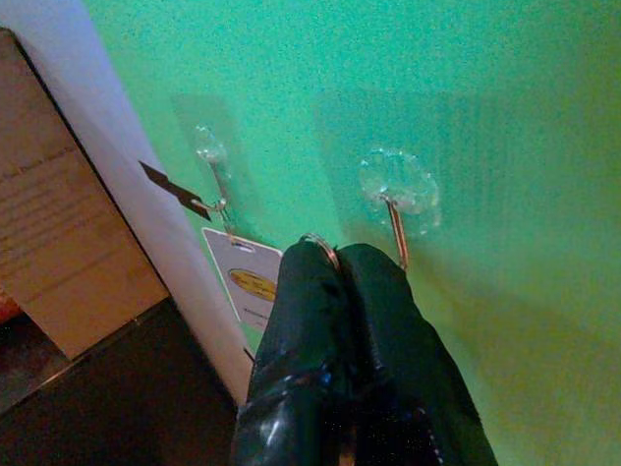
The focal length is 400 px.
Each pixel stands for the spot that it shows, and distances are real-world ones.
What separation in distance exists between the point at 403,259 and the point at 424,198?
0.78 inches

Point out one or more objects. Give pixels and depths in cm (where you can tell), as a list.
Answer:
- thin metal key ring [320, 240]
- green wall [526, 115]: 7.2 cm
- thin metal prong [397, 231]: 11.0 cm

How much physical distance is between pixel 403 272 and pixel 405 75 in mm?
42

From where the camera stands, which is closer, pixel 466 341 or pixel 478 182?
pixel 478 182

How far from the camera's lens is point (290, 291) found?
2.84 inches

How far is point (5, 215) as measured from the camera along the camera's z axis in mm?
463

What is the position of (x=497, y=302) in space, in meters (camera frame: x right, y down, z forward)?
(0.047, 0.017, 0.100)

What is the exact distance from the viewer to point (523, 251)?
88 millimetres

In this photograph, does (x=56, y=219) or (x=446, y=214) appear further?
(x=56, y=219)

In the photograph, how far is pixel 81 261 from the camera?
20.55 inches

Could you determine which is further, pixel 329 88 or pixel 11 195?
pixel 11 195

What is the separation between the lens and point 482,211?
0.294 ft

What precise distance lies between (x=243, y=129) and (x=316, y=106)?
0.04 m

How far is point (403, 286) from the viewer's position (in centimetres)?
8.0

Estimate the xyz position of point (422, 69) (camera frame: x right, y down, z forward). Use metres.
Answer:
(0.023, -0.033, 0.081)

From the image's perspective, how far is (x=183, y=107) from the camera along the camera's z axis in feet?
0.56

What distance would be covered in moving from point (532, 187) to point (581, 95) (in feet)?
0.06

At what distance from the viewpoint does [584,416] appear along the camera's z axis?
103 mm
